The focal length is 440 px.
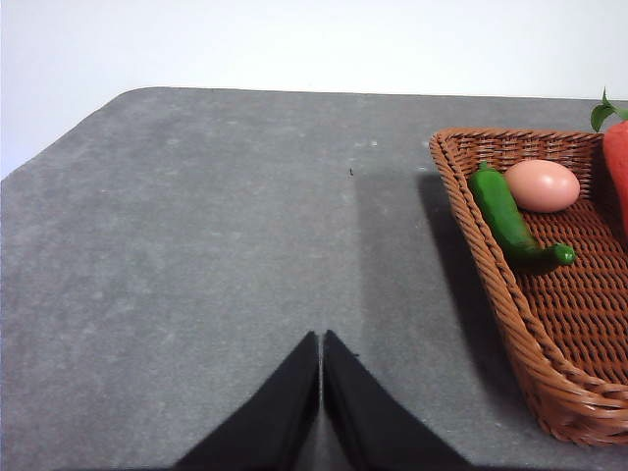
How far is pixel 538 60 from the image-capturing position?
71.9 cm

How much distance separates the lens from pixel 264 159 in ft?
1.69

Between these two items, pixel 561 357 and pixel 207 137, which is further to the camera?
pixel 207 137

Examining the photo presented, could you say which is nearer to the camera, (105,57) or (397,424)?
(397,424)

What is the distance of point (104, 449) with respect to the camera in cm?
22.0

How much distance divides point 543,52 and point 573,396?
2.263 feet

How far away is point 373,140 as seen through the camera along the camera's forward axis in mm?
566

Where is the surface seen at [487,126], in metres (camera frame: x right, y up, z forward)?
(0.228, 0.152, 0.617)

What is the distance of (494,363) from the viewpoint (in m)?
0.27

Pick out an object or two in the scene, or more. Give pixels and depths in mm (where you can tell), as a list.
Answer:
- pinkish egg (542, 185): 373 mm
- brown wicker basket (510, 325): 204 mm
- green pepper (510, 219): 325 mm
- red-orange carrot (618, 167)

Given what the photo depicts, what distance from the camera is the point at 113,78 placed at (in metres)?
0.73

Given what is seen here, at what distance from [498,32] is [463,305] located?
1.840 feet

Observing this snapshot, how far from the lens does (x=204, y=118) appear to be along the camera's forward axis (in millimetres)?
630

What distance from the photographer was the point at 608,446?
0.727ft

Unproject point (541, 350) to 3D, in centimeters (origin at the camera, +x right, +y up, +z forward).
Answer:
(9.5, -5.0, 19.4)

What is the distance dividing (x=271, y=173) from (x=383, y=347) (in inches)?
10.46

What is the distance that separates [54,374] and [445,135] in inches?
13.79

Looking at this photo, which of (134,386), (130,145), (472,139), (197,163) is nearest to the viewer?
(134,386)
